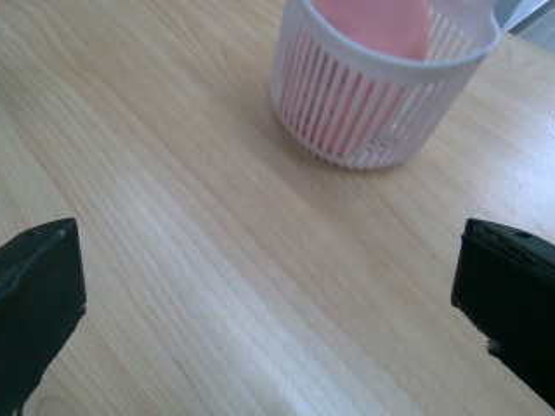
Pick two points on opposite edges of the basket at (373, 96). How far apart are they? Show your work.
Actual size ≈ 11.7 cm
Opposite edges: (271, 84), (463, 84)
Apparent size = 463 − 271 = 192 px
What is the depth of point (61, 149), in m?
0.256
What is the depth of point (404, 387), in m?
0.183
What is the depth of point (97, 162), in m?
0.251
